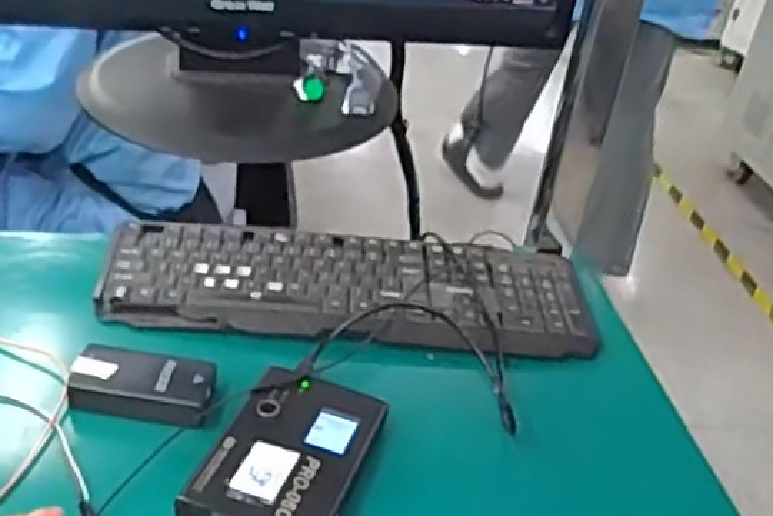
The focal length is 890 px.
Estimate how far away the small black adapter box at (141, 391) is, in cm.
67.2
